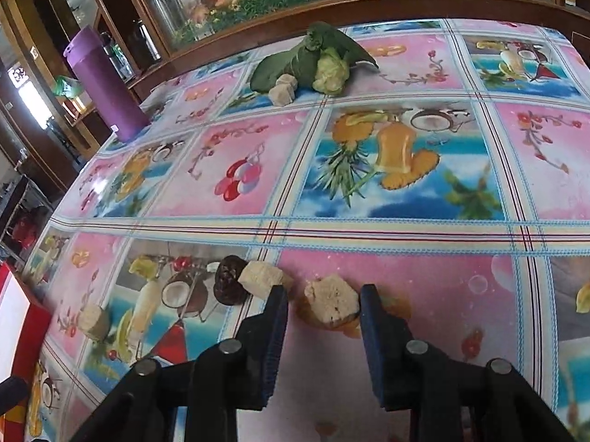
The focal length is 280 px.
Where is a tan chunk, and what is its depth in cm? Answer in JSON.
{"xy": [331, 300], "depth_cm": 12.5}
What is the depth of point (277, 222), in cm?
17.0
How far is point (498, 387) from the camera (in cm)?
5.5
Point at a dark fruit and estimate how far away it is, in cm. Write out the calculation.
Location: (228, 280)
Edges: (229, 255), (232, 306)
Size in pixels = sqrt((232 - 229)^2 + (306 - 255)^2) = 51 px
Physical size: about 2.6 cm
Depth = focal length * physical size / size in pixels = 280 * 2.6 / 51 = 14.3 cm
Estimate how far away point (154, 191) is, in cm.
24.2
